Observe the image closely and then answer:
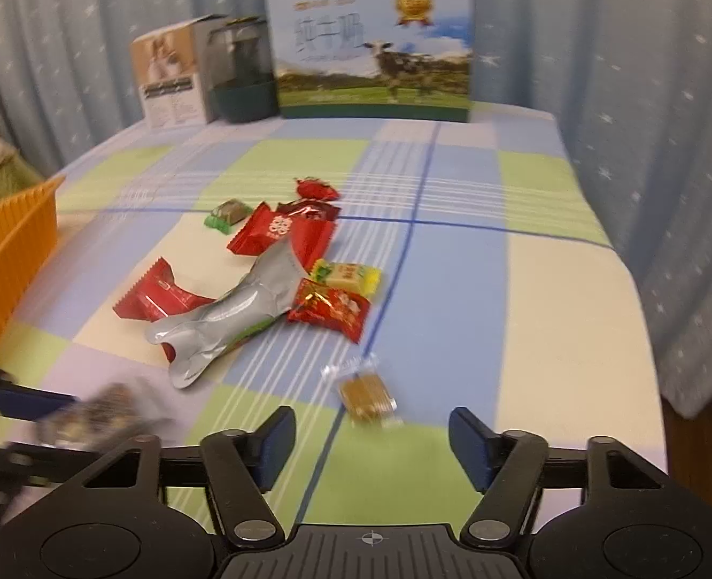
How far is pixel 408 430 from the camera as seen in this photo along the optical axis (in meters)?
0.18

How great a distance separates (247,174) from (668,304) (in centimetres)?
103.9

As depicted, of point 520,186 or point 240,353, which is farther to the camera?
point 520,186

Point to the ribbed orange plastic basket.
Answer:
(3,265)

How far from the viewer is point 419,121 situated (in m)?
0.51

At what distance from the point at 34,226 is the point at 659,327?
4.277 feet

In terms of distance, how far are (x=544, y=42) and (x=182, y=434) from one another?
28.54 inches

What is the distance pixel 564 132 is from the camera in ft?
2.05

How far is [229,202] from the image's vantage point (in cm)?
34.4

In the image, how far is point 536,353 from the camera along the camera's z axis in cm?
21.0

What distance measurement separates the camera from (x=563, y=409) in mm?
181

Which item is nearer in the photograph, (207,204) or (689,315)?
(207,204)

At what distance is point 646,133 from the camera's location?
551 mm

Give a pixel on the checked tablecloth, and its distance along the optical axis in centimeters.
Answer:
[533, 297], 24.4 centimeters

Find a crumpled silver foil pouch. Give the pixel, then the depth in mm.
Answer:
(233, 313), 226 mm

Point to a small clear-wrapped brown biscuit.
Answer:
(366, 395)

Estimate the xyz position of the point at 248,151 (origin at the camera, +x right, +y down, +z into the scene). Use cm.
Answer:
(-13.6, -17.5, 47.1)

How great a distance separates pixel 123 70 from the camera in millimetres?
797

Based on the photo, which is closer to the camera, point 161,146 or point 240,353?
point 240,353

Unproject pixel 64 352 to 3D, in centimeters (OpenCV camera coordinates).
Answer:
(-22.2, 4.2, 24.2)

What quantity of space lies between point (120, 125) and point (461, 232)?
104.2cm
